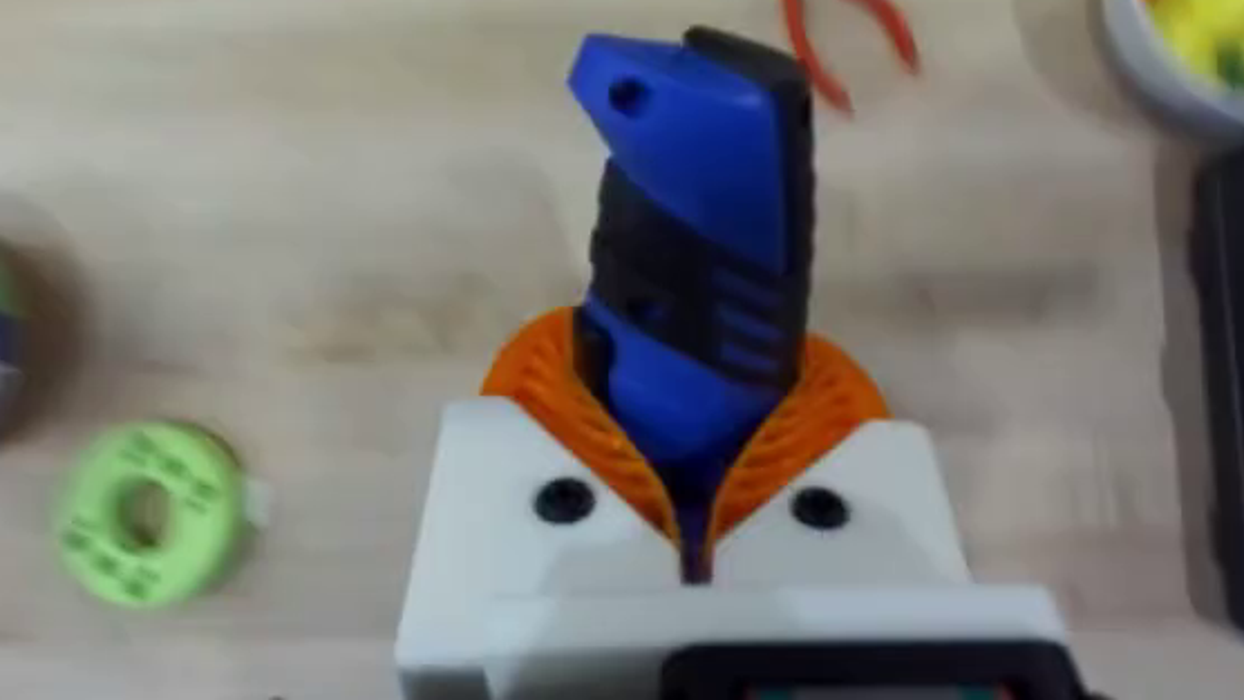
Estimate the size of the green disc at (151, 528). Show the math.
True span ~ 9.1 cm
Opposite edges: (151, 421), (151, 607)
Apparent span = 607 - 421 = 186 px
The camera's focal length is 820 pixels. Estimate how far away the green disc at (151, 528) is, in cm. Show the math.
Depth = focal length * true span / apparent span = 820 * 9.1 / 186 = 40.1 cm
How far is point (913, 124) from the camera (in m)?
0.440
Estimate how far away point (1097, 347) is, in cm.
42.8
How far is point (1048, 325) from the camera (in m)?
0.429
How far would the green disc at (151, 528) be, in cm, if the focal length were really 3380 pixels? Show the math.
Depth = focal length * true span / apparent span = 3380 * 9.1 / 186 = 165.4 cm
